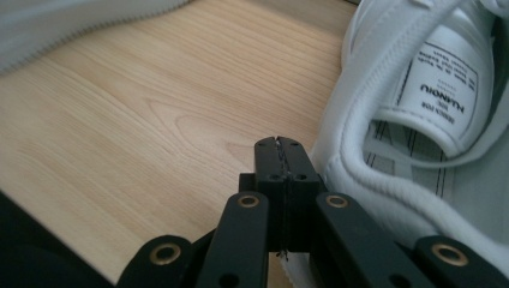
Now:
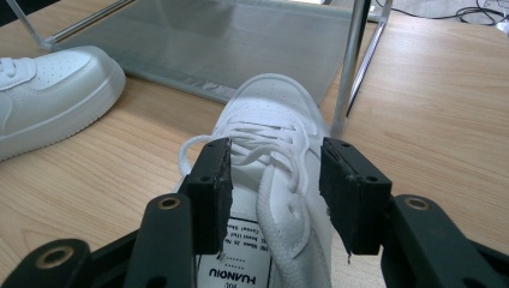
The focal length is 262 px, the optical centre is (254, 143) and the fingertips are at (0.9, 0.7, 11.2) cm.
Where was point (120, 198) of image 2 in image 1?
[248, 79]
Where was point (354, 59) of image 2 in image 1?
out of view
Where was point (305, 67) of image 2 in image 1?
out of view
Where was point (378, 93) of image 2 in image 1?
out of view
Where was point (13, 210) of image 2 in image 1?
[128, 79]
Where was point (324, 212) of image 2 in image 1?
out of view
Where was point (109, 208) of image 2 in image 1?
[238, 87]
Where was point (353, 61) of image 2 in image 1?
out of view
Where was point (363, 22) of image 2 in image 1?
out of view
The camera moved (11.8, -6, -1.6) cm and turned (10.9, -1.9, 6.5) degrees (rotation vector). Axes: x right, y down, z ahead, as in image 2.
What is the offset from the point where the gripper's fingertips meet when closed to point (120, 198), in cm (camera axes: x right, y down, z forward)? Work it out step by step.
Match in image 1: (248, 79)
Lens distortion: small
With the camera's turn undone = (248, 79) rotated by (-10.9, 1.9, -6.5) degrees = (253, 131)
Parallax in x = 253 - 120 = 133 px
Pixels from centre = 253 - 254 = -1 px
Depth = (focal length * move right - pixels from centre * move ahead) / parallax = (262 * 11.8 - (-1) * (-1.6)) / 133 = (3091.6 - 1.6) / 133 = 3090 / 133 = 23.2 cm
Right of the camera = (x - centre x) * depth / focal length = (120 - 254) * 23.2 / 262 = -11.9 cm
Down from the camera = (y - centre y) * depth / focal length = (198 - 143) * 23.2 / 262 = 4.9 cm
From the fingertips = (right, down, depth) - fingertips = (-11.9, 4.9, 23.2) - (0.9, 0.7, 11.2) = (-12.8, 4.2, 12.0) cm
Is that point where the fingertips would close? no
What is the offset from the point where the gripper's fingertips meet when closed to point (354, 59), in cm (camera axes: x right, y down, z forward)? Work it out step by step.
Match in image 1: out of view, so can't triangulate
Estimated depth ≈ 19.0 cm
Right of the camera ≈ 7.4 cm
Down from the camera ≈ -6.2 cm
From the fingertips = (right, down, depth) - fingertips = (7.4, -6.2, 19.0) - (0.9, 0.7, 11.2) = (6.5, -6.9, 7.8) cm
Is that point where the fingertips would close? no
